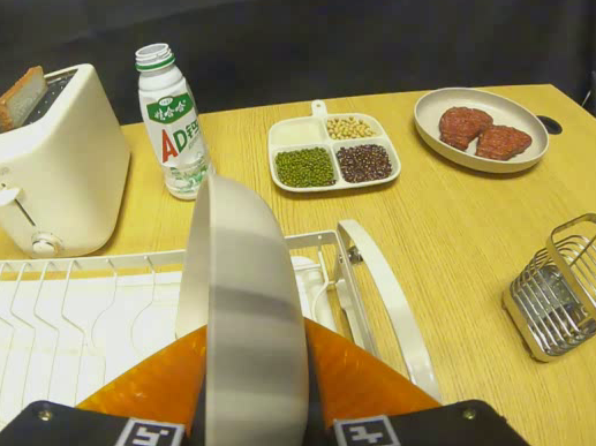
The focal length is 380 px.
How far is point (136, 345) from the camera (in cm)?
28.2
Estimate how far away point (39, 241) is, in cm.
33.6
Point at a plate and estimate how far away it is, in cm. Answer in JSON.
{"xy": [451, 97], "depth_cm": 51.7}
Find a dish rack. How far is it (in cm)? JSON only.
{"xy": [55, 322], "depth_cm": 30.3}
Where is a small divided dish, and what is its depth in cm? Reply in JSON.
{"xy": [296, 135], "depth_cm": 50.7}
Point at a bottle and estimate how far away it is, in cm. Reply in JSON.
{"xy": [168, 108], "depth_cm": 36.4}
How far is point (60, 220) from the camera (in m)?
0.336
